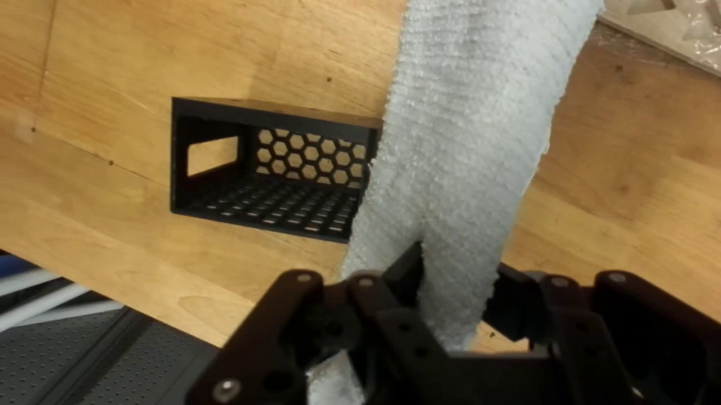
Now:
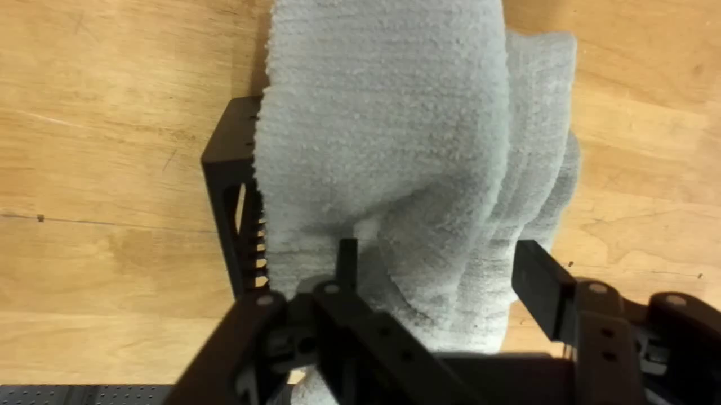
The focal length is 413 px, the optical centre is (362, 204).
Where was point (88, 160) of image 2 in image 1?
[149, 133]
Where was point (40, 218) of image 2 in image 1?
[111, 162]
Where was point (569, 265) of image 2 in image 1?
[490, 335]
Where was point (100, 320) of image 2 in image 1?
[120, 246]
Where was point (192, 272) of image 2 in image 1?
[187, 231]
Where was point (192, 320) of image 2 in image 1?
[178, 269]
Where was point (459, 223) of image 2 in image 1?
moved
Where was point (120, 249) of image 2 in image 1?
[148, 198]
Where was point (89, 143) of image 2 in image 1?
[153, 122]
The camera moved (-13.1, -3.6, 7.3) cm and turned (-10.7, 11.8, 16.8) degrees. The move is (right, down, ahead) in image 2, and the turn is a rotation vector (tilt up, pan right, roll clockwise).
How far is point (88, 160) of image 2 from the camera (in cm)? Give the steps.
Match in image 1: (149, 133)
Lens distortion: small
Without the rotation = (149, 133) rotated by (10.7, -11.8, -16.8) degrees = (-12, 127)
Disparity in x = -12 - 88 = -100 px
Pixels from centre = -12 - 362 = -374 px
Depth = (focal length × move right - pixels from centre × move ahead) / disparity = (413 × (-13.1) - (-374) × 7.3) / (-100) = (-5410.3 - (-2730.2)) / (-100) = -2680.1 / (-100) = 26.8 cm
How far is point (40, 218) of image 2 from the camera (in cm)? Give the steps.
Match in image 1: (111, 162)
Lens distortion: small
Without the rotation = (111, 162) rotated by (10.7, -11.8, -16.8) degrees = (-45, 173)
Disparity in x = -45 - 40 = -85 px
Pixels from centre = -45 - 362 = -407 px
Depth = (focal length × move right - pixels from centre × move ahead) / disparity = (413 × (-13.1) - (-407) × 7.3) / (-85) = (-5410.3 - (-2971.1)) / (-85) = -2439.2 / (-85) = 28.7 cm
